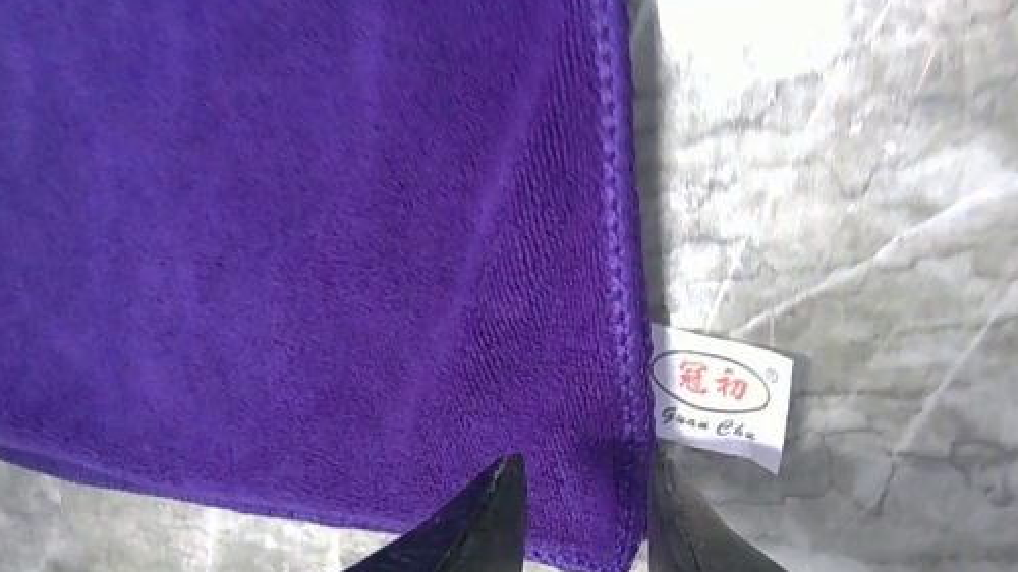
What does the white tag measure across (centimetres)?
2.7

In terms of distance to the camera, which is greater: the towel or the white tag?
towel

